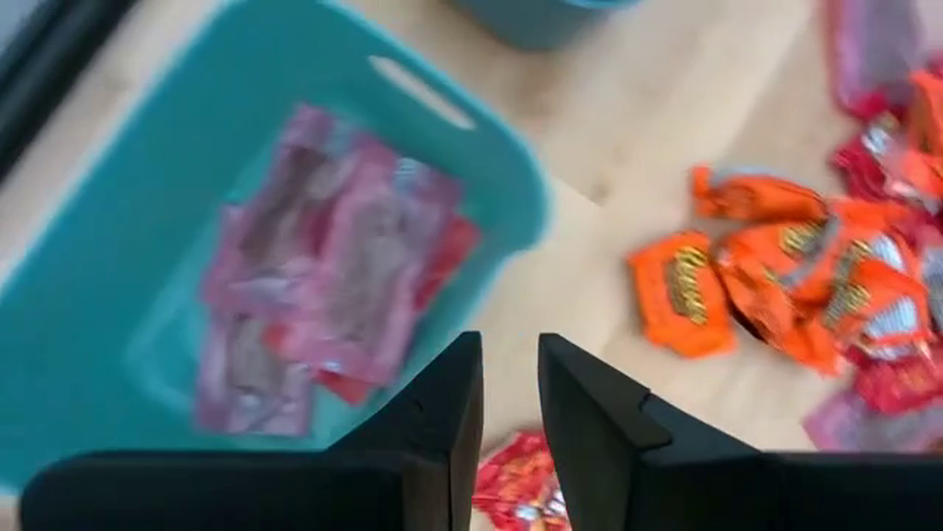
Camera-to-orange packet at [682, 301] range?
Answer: Approx. 0.262m.
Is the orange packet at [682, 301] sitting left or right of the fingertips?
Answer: Right.
